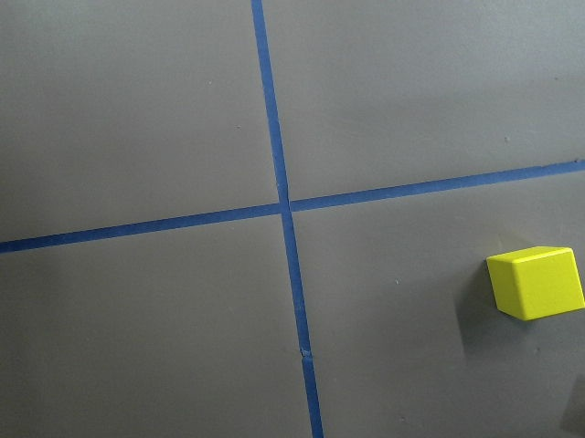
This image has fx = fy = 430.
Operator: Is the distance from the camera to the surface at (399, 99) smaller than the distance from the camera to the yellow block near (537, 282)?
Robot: No.
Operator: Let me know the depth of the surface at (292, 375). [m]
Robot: Approx. 0.381 m.
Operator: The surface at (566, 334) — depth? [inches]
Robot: Approx. 14.9 in.
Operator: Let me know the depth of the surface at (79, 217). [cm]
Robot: Approx. 38.7 cm.
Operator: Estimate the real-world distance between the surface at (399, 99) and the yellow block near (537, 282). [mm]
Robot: Approx. 192 mm.
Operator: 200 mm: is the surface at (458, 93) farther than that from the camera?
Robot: Yes.
